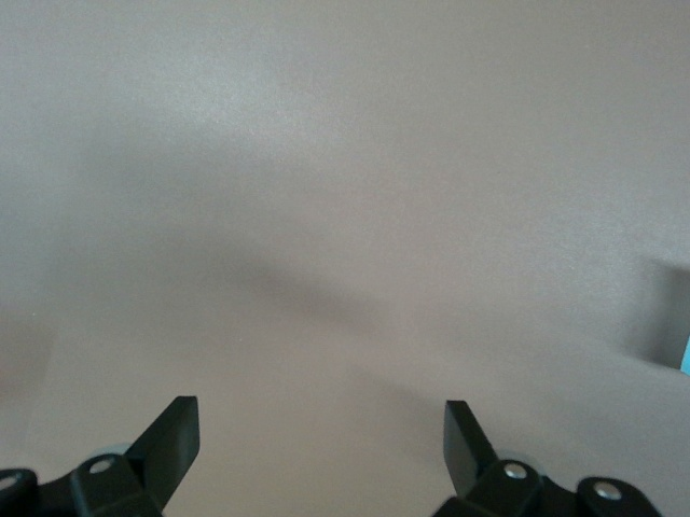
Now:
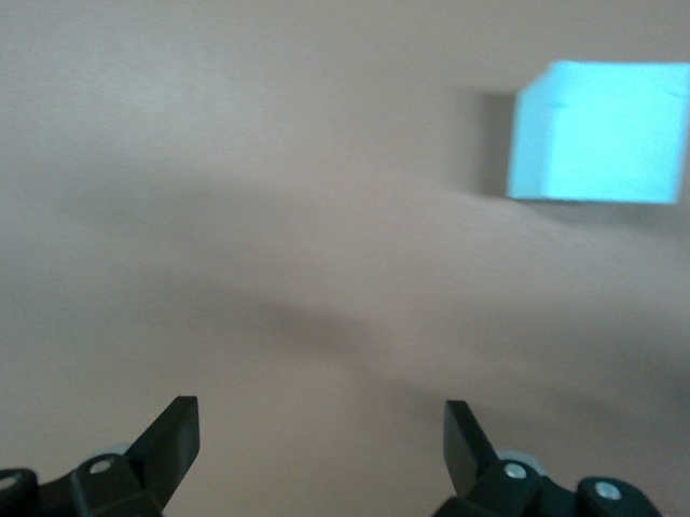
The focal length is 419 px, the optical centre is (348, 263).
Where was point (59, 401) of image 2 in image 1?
[204, 484]
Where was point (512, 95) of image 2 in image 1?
out of view
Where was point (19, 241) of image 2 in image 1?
[190, 336]
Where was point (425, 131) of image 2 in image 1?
[609, 298]
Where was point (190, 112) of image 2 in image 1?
[376, 245]
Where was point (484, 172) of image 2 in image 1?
[663, 345]
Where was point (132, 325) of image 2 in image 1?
[285, 429]
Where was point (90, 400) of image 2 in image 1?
[232, 489]
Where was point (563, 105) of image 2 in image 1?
out of view
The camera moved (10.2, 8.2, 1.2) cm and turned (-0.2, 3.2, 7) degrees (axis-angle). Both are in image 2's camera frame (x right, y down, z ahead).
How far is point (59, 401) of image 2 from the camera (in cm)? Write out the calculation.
Same point in image 1: (204, 484)
Lens distortion: small
Without the rotation = (204, 484) rotated by (0.2, -3.2, -7) degrees = (206, 504)
Shift in x = 206 - 59 = 147 px
Pixels from centre = 206 - 348 = -142 px
Depth = (focal length · move right - pixels from centre · move ahead) / shift = (419 · 10.2 - (-142) · 1.2) / 147 = (4273.8 - (-170.4)) / 147 = 4444.2 / 147 = 30.2 cm
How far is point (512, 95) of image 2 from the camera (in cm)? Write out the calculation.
Same point in image 1: out of view, so can't triangulate
Estimated depth ≈ 24.8 cm
